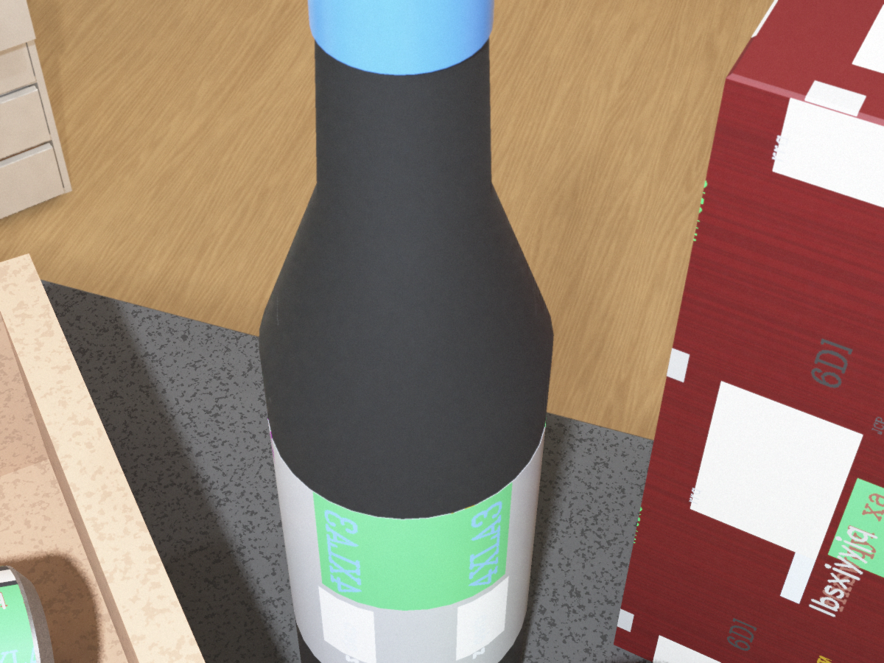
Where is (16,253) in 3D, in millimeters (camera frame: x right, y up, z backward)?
(-559, 103, -1814)

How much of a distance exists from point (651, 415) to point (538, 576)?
1255mm

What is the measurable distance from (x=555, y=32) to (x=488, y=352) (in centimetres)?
196.1

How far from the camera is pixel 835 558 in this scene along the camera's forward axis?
0.316 meters

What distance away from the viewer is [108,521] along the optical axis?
1.067 ft

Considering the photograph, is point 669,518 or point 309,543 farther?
point 669,518

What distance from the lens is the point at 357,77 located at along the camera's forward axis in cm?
21.8

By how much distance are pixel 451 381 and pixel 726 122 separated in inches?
2.70

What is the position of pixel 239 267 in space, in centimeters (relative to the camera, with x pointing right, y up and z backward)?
(-26.3, 8.3, -179.9)

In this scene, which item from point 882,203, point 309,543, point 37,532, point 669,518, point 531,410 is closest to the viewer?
point 882,203

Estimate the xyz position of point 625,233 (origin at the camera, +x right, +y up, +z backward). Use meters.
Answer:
(0.245, 0.131, -1.848)

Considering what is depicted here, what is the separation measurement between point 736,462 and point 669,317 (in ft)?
4.769

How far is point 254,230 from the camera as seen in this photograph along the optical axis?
1.846 meters

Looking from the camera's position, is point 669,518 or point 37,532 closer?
point 669,518

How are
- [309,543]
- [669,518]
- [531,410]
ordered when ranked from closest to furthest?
[531,410], [309,543], [669,518]

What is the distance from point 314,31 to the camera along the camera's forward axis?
0.220 meters

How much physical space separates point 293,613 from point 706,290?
6.87 inches

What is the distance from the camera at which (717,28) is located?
7.099 ft

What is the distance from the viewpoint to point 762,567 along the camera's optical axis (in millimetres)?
331

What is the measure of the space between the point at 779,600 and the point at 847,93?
5.74 inches

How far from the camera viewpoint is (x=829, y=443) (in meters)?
0.292

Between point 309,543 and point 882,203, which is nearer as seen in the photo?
point 882,203

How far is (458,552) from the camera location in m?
0.291
